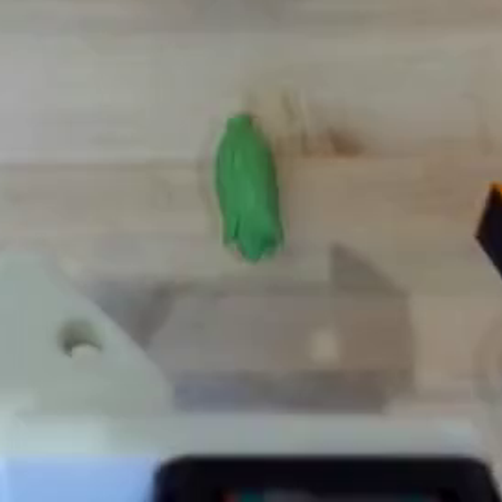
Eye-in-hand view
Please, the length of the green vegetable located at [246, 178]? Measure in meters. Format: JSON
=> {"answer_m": 0.092}
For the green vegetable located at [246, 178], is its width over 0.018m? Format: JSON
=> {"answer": true}
